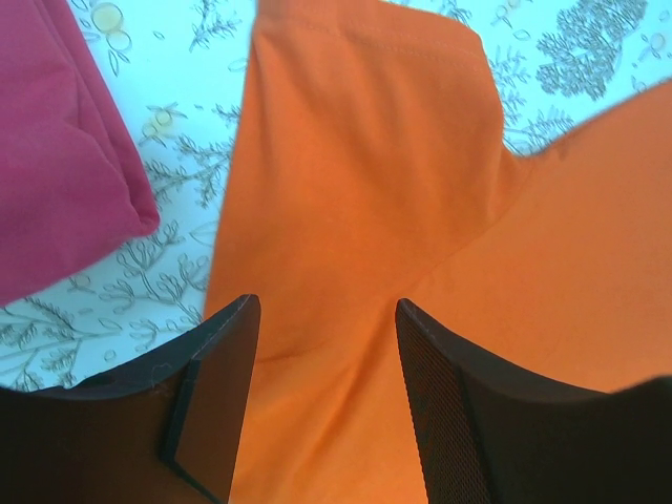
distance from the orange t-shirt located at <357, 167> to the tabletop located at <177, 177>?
8.8 cm
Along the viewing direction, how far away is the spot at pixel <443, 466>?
8.7 cm
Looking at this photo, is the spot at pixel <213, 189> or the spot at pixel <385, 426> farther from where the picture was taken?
the spot at pixel <385, 426>
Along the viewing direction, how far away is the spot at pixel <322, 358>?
23.0 cm
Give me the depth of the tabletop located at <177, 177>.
19.8 cm
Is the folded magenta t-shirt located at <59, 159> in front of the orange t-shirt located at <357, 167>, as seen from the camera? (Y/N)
Y
